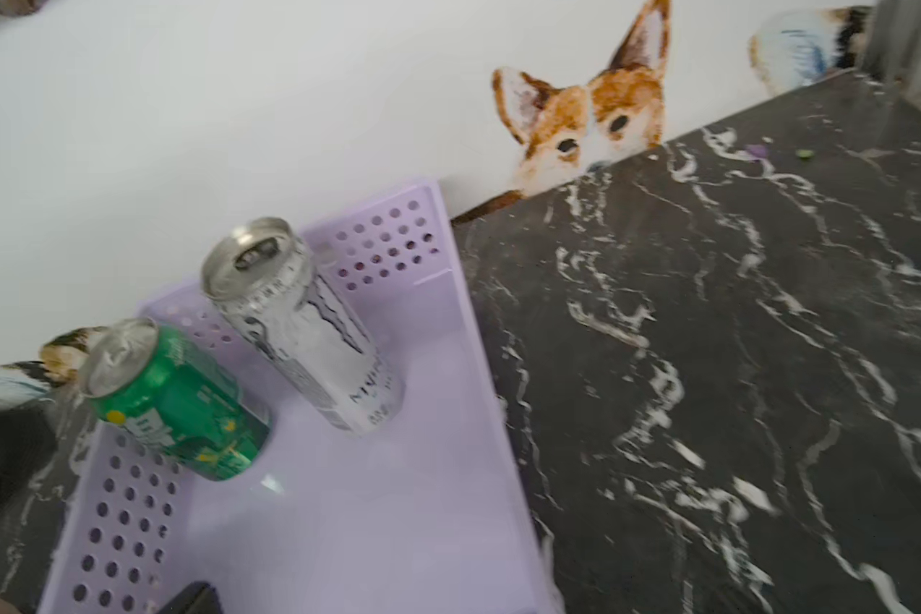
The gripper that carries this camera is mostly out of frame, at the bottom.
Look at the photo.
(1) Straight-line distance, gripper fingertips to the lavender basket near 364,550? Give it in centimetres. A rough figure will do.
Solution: 23 centimetres.
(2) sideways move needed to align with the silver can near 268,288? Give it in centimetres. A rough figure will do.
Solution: Left by 10 centimetres.
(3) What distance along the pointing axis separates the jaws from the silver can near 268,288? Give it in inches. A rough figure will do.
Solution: 6 inches.
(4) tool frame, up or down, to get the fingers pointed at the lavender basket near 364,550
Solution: Down.
